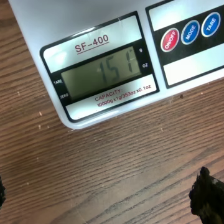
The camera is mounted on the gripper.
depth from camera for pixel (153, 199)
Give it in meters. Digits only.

0.179

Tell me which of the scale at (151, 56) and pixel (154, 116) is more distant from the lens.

pixel (154, 116)

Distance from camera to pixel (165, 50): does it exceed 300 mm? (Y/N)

N

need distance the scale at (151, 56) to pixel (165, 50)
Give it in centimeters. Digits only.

1.0

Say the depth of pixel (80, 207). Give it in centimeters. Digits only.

17.5

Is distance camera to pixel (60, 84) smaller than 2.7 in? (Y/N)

N

